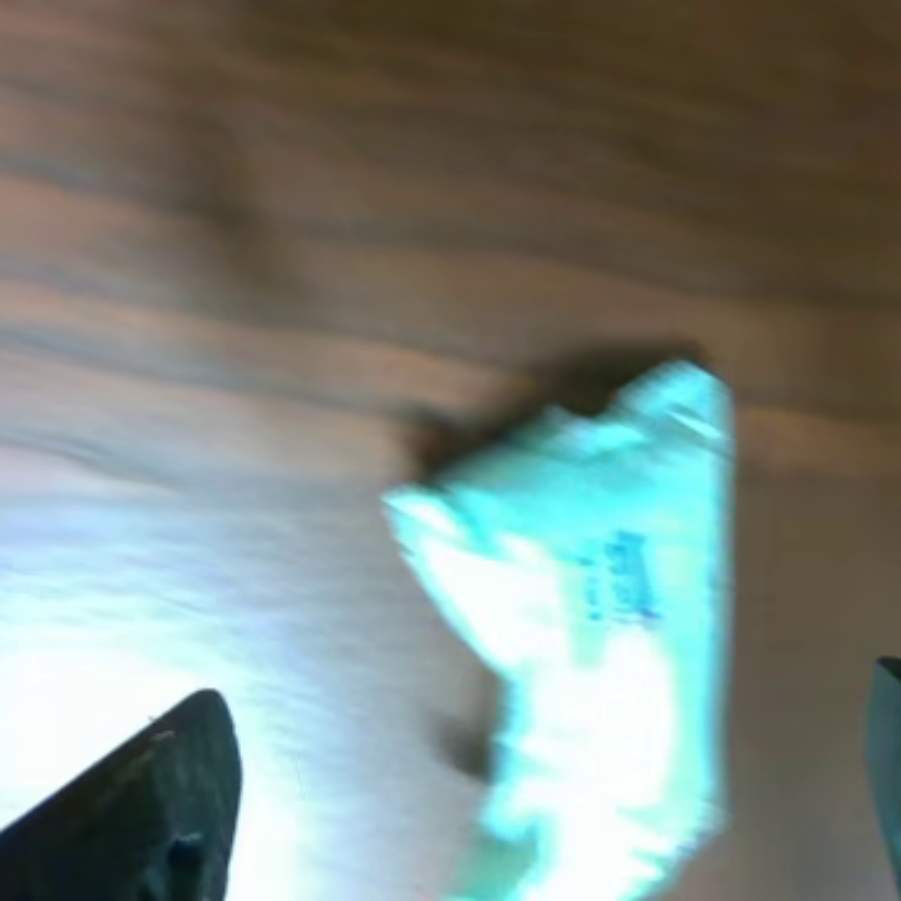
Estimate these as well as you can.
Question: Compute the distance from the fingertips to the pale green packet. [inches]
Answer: 3.0

